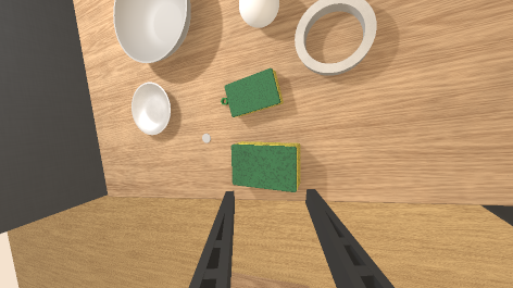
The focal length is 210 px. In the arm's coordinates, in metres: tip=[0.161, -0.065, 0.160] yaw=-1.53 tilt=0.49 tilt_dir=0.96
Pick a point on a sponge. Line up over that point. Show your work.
Sponge: pixel (266, 165)
Spot straight below the gripper: (317, 136)
Error right in the image ≈ -0.070 m
Error up in the image ≈ -0.042 m
Image right, in the arm's axes = (cos(yaw), sin(yaw)) = (cos(-1.53), sin(-1.53)) = (0.041, -0.999)
Image up, in the arm's axes = (-sin(yaw), cos(yaw)) = (0.999, 0.041)
Move = error right × image right + error up × image up = -0.070 × (0.041, -0.999) + (-0.042) × (0.999, 0.041) = (-0.045, 0.068) m
Goal = tip + move = (0.161, -0.065) + (-0.045, 0.068) = (0.116, 0.003) m
Length of the move = √((-0.045)² + 0.068²) = 0.082 m
Lined up already (within 0.02 m)? 0.082 ≥ 0.02, so no
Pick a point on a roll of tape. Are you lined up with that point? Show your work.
Roll of tape: pixel (327, 8)
Spot straight below the gripper: (317, 136)
Error right in the image ≈ 0.013 m
Error up in the image ≈ 0.178 m
Image right, in the arm's axes = (cos(yaw), sin(yaw)) = (cos(-1.53), sin(-1.53)) = (0.041, -0.999)
Image up, in the arm's axes = (-sin(yaw), cos(yaw)) = (0.999, 0.041)
Move = error right × image right + error up × image up = 0.013 × (0.041, -0.999) + 0.178 × (0.999, 0.041) = (0.178, -0.006) m
Goal = tip + move = (0.161, -0.065) + (0.178, -0.006) = (0.339, -0.071) m
Length of the move = √(0.178² + (-0.006)²) = 0.178 m
Lined up (within 0.02 m)? 0.178 ≥ 0.02, so no
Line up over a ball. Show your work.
Ball: pixel (259, 3)
Spot straight below the gripper: (317, 136)
Error right in the image ≈ -0.072 m
Error up in the image ≈ 0.185 m
Image right, in the arm's axes = (cos(yaw), sin(yaw)) = (cos(-1.53), sin(-1.53)) = (0.041, -0.999)
Image up, in the arm's axes = (-sin(yaw), cos(yaw)) = (0.999, 0.041)
Move = error right × image right + error up × image up = -0.072 × (0.041, -0.999) + 0.185 × (0.999, 0.041) = (0.182, 0.080) m
Goal = tip + move = (0.161, -0.065) + (0.182, 0.080) = (0.343, 0.015) m
Length of the move = √(0.182² + 0.080²) = 0.199 m
Lined up already (within 0.02 m)? 0.199 ≥ 0.02, so no
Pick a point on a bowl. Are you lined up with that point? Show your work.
Bowl: pixel (150, 108)
Spot straight below the gripper: (317, 136)
Error right in the image ≈ -0.340 m
Error up in the image ≈ 0.055 m
Image right, in the arm's axes = (cos(yaw), sin(yaw)) = (cos(-1.53), sin(-1.53)) = (0.041, -0.999)
Image up, in the arm's axes = (-sin(yaw), cos(yaw)) = (0.999, 0.041)
Move = error right × image right + error up × image up = -0.340 × (0.041, -0.999) + 0.055 × (0.999, 0.041) = (0.041, 0.342) m
Goal = tip + move = (0.161, -0.065) + (0.041, 0.342) = (0.202, 0.277) m
Length of the move = √(0.041² + 0.342²) = 0.344 m
Lined up (within 0.02 m)? 0.344 ≥ 0.02, so no
